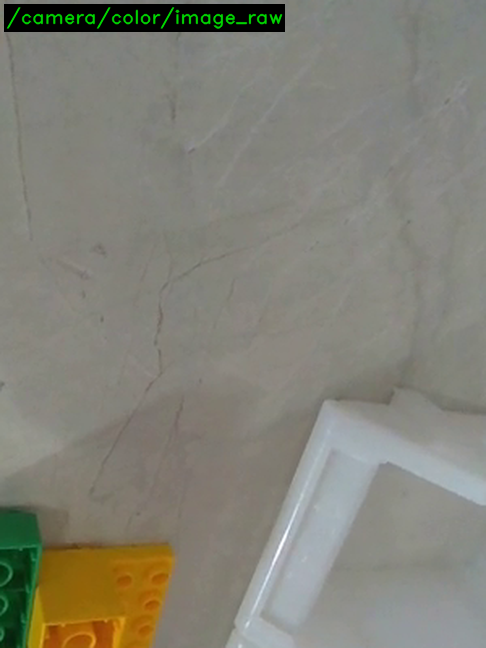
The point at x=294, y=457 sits 290 millimeters from the camera.
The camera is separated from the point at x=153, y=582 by 270 millimeters.
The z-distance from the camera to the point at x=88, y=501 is 254 millimeters.
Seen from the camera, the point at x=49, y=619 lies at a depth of 218 millimeters.
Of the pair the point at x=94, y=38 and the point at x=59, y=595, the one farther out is the point at x=59, y=595.
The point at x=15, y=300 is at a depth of 211 millimeters.
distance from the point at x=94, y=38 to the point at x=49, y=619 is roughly 195 millimeters
